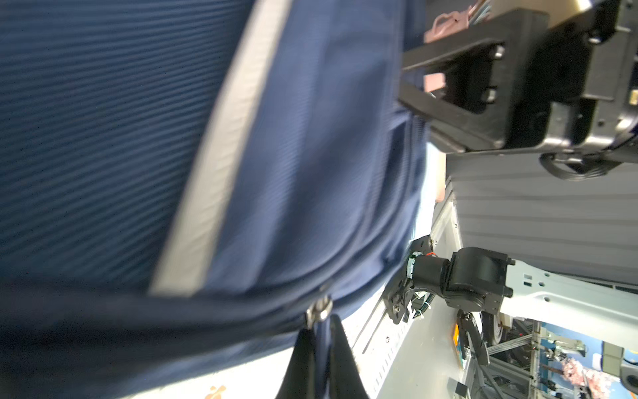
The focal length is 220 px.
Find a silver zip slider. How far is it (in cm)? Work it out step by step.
Pixel: (320, 309)
Endpoints: (306, 320), (332, 302)
Apparent size = sqrt((332 - 306)^2 + (320 - 302)^2) = 32 px
Actual size ≈ 1.1 cm
Distance = focal length * actual size / apparent size = 220 * 1.1 / 32 = 7.6 cm
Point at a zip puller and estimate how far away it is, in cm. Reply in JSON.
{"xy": [322, 360], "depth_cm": 7.0}
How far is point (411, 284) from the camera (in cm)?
41.4
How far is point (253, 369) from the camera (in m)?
0.22
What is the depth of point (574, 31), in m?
0.11
